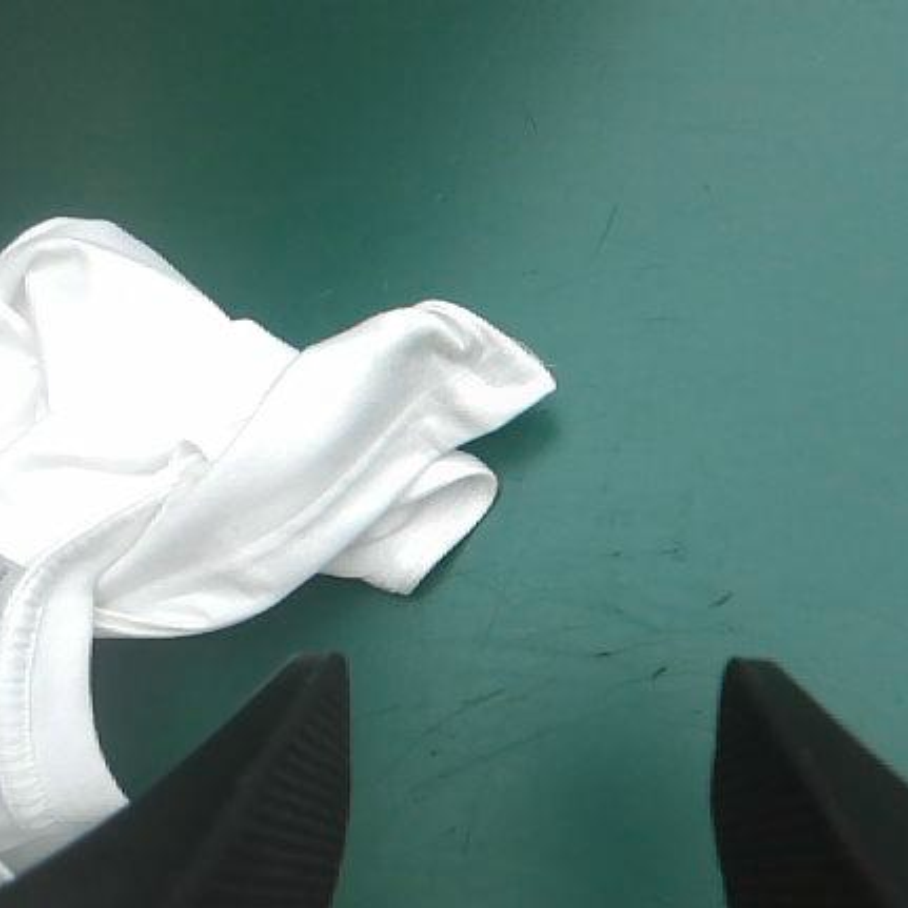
Euclidean distance to the bare teal-green desk cover near (x=843, y=264) from fingertips = 0.302 metres
distance from fingertips to the white cloth near (x=89, y=454) = 0.300 metres
